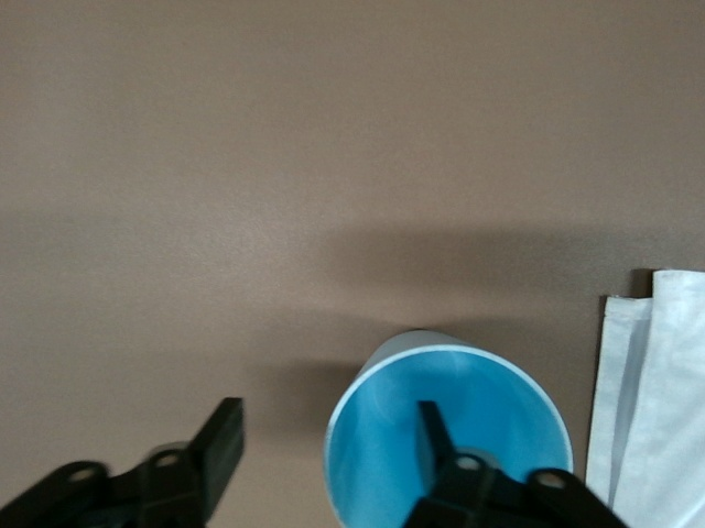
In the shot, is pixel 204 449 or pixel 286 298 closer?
pixel 204 449

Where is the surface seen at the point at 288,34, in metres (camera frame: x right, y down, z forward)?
(-0.034, -0.118, 0.214)

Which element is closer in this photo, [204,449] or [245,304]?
[204,449]

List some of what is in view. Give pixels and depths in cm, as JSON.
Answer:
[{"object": "cup", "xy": [497, 411], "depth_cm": 18.4}]

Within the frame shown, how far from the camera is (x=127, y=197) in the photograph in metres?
0.221

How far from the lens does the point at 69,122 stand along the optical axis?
0.222 meters

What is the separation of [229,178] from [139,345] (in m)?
0.100

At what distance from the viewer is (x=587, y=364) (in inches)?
8.24

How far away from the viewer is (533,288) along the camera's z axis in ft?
0.688

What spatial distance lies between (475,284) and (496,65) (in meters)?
0.108

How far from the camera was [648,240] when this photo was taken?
0.206m

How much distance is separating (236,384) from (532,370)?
0.493 feet

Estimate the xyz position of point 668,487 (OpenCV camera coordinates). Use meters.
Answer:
(0.152, 0.107, 0.207)

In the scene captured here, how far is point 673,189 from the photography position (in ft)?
0.670

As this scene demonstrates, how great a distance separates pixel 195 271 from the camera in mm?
220

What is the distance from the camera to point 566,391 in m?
0.211

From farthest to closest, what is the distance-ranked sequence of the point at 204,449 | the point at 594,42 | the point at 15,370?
the point at 15,370 → the point at 594,42 → the point at 204,449

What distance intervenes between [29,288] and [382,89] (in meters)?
0.213
